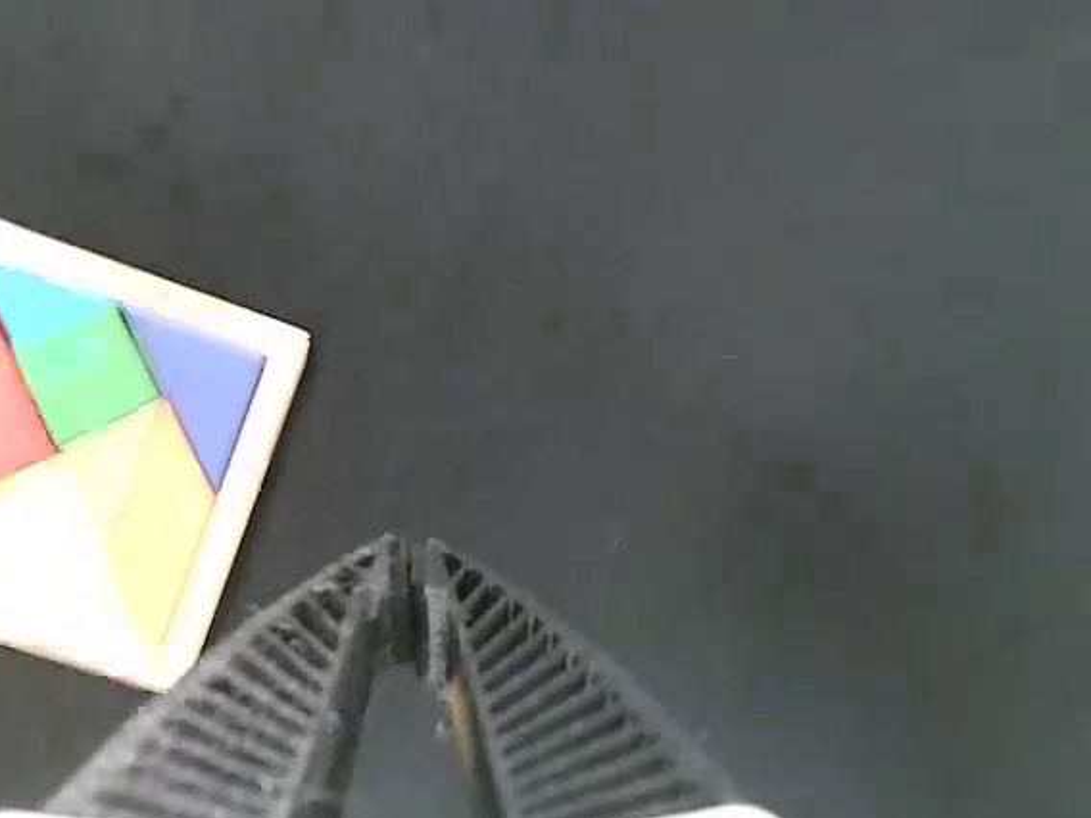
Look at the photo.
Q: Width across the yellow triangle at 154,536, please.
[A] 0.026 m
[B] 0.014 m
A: A
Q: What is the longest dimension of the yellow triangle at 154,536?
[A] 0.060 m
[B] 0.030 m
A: A
